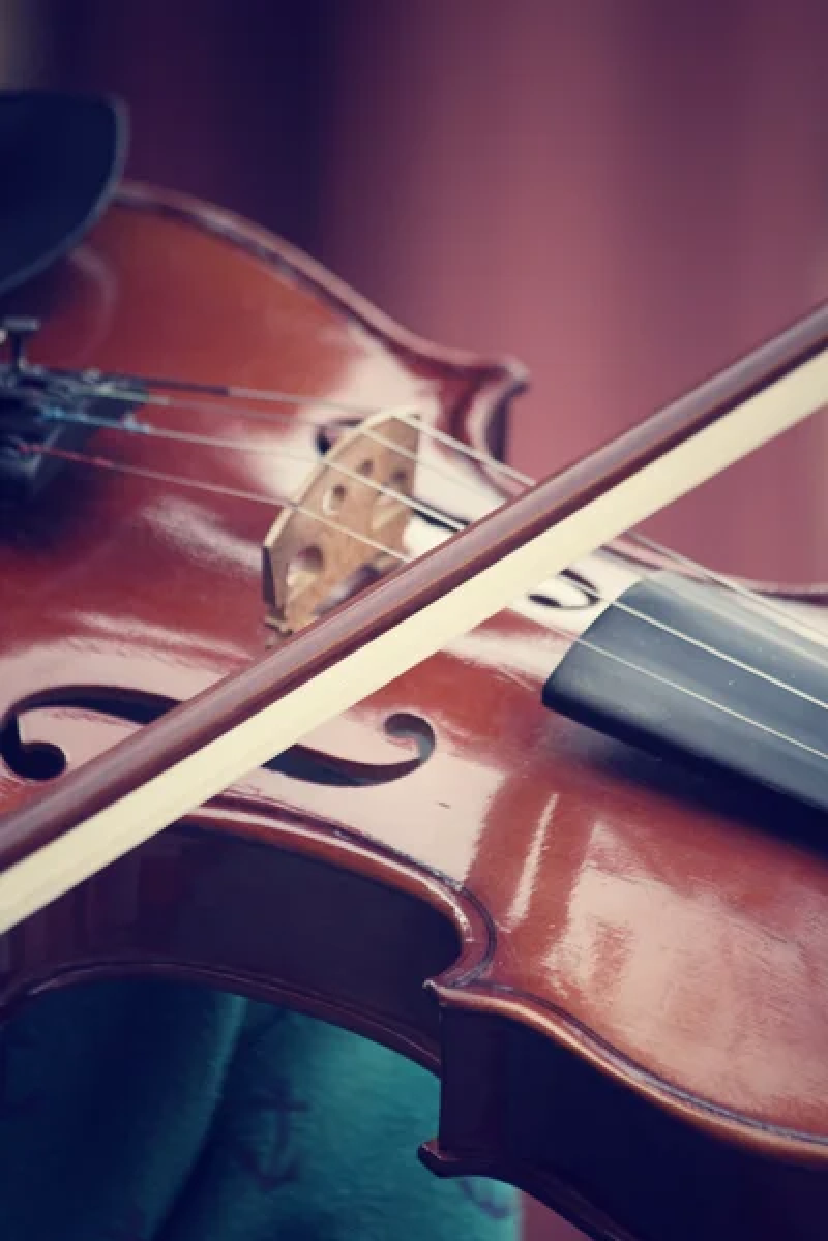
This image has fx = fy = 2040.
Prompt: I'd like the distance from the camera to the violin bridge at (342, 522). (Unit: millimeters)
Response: Along the camera's viewing axis, the violin bridge at (342, 522) is 340 mm out.

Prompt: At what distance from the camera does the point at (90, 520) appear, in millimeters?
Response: From where the picture was taken, the point at (90, 520) is about 357 mm away.

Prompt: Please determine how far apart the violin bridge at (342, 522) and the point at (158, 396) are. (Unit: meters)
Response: Between the violin bridge at (342, 522) and the point at (158, 396), the distance is 0.069 m.

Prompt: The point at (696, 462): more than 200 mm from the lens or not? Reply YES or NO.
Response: YES

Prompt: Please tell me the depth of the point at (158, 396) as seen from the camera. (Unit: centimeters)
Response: Relative to the camera, the point at (158, 396) sits at a depth of 39.2 cm.

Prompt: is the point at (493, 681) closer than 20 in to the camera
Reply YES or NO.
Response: YES

